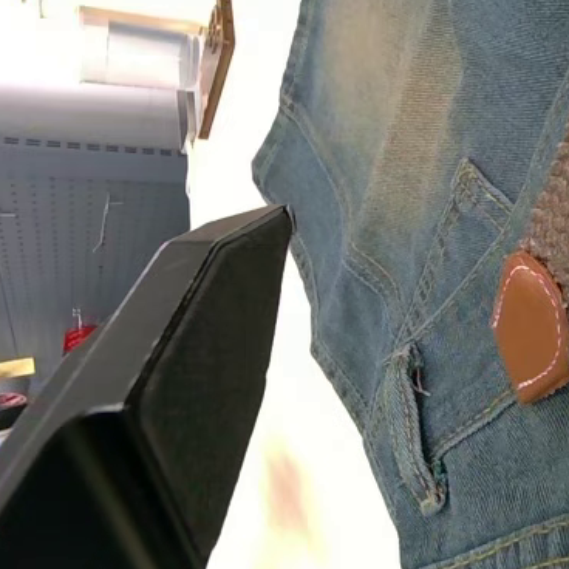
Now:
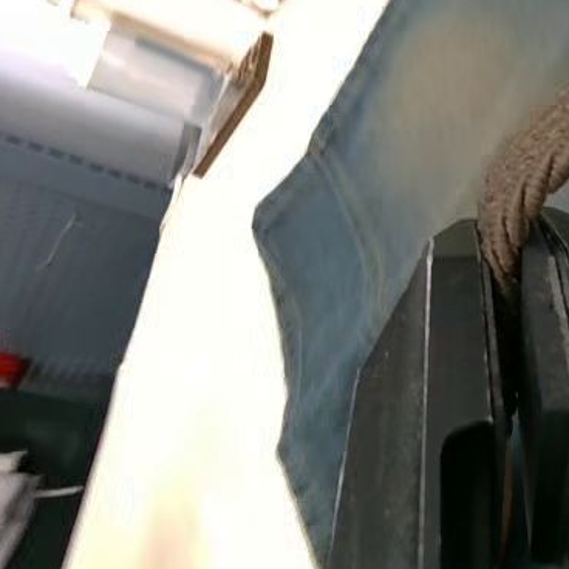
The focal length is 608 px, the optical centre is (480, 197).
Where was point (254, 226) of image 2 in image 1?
[255, 180]
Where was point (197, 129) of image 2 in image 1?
[189, 94]
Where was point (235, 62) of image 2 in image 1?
[204, 24]
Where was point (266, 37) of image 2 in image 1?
out of view
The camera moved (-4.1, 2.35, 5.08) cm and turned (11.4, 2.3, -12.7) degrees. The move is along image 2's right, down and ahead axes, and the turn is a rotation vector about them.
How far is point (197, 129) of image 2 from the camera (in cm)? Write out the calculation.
Same point in image 1: (189, 94)
Lens distortion: small
Corrected for the turn = (189, 94) rotated by (-11.4, -2.3, 12.7) degrees = (183, 151)
Parallax in y = 151 − 129 = 22 px
Pixels from centre = 151 − 197 = -46 px
Depth = (focal length × move down − pixels from centre × move ahead) ÷ parallax = (608 × 2.35 − (-46) × 5.08) ÷ 22 = (1428.8 − (-233.68)) ÷ 22 = 1662.48 ÷ 22 = 75.6 cm
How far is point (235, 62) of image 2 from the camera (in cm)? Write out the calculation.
Same point in image 1: (204, 24)
Lens distortion: small
Corrected for the turn = (204, 24) rotated by (-11.4, -2.3, 12.7) degrees = (218, 90)
Parallax in y = 90 − 62 = 28 px
Pixels from centre = 90 − 197 = -107 px
Depth = (focal length × move down − pixels from centre × move ahead) ÷ parallax = (608 × 2.35 − (-107) × 5.08) ÷ 28 = (1428.8 − (-543.56)) ÷ 28 = 1972.36 ÷ 28 = 70.4 cm
